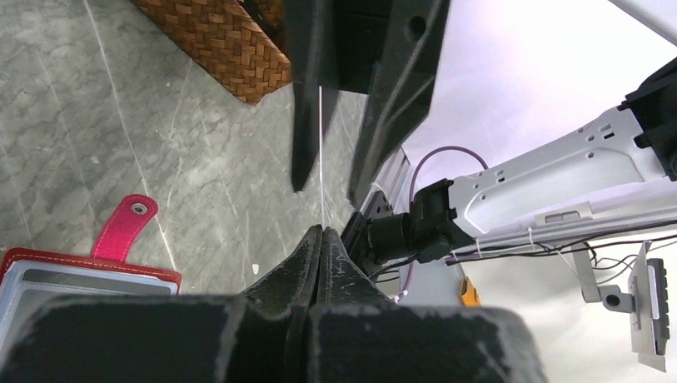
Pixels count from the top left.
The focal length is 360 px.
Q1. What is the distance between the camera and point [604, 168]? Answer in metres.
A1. 0.333 metres

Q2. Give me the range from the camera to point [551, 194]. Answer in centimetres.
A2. 37.2 centimetres

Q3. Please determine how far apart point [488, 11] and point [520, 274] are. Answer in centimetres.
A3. 74.9 centimetres

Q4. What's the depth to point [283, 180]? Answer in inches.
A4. 16.1 inches

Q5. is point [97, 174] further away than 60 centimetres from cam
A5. no

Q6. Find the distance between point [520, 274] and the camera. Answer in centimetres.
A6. 102.2 centimetres

